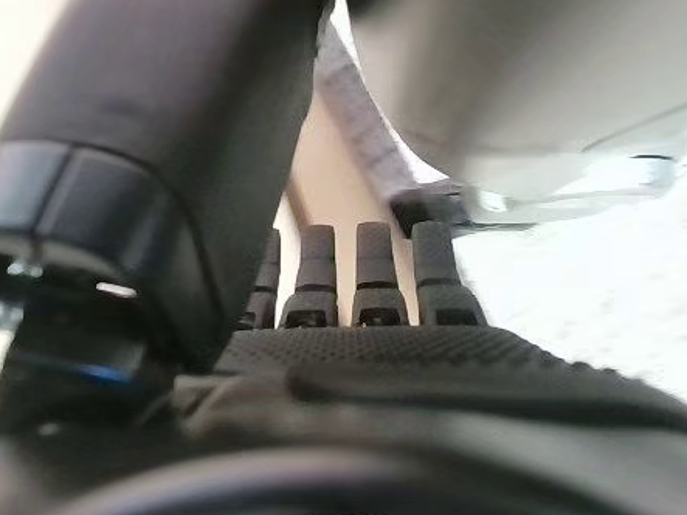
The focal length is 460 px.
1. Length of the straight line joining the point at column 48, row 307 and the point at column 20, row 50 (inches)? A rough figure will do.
12 in
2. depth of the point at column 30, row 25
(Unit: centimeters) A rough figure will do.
28 cm
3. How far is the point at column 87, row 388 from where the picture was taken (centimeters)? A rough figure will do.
5 cm
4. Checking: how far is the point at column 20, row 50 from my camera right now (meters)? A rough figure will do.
0.27 m
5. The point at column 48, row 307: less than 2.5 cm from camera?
no
